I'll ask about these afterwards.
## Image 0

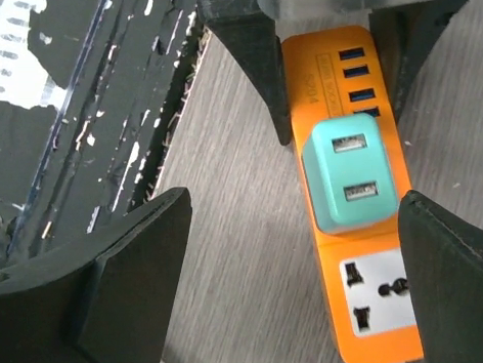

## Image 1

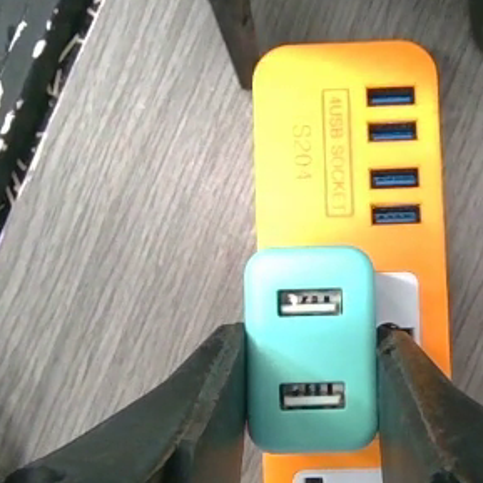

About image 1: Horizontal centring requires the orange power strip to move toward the left.
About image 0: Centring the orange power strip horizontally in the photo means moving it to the left.
